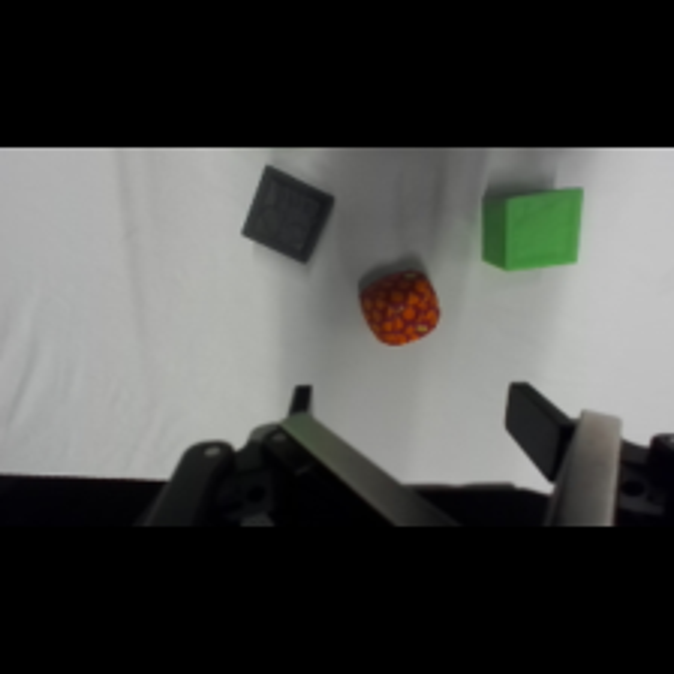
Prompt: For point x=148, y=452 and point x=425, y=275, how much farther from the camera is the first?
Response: 2.6in

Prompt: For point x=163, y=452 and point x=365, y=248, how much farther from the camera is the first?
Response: 2.9in

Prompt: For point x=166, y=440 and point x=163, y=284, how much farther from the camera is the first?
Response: 2.3in

